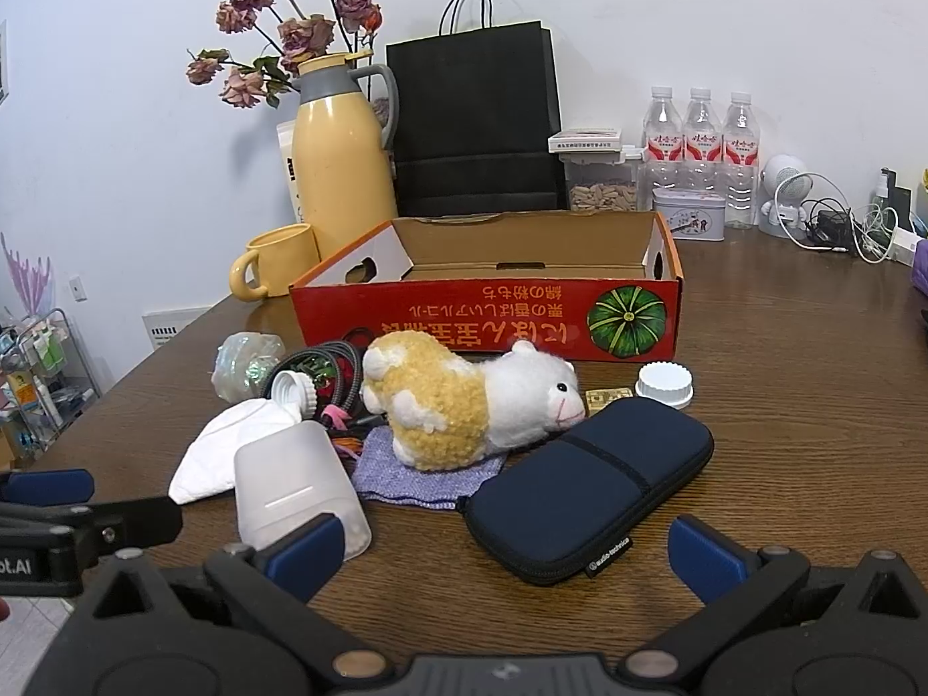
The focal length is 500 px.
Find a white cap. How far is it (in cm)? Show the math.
Pixel: (661, 381)
Edges: (638, 373), (693, 391)
Apparent size = sqrt((693 - 638)**2 + (391 - 373)**2) = 58 px
Actual size ~ 4.0 cm
Distance from the camera = focal length * actual size / apparent size = 500 * 4.0 / 58 = 34.5 cm
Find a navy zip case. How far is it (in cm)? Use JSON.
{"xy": [575, 496], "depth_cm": 23.4}
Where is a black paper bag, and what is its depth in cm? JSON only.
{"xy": [479, 97], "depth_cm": 63.2}
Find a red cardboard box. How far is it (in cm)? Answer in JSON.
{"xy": [575, 284], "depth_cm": 35.1}
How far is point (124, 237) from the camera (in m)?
1.034
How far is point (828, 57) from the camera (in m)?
0.535
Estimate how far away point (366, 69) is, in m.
0.548
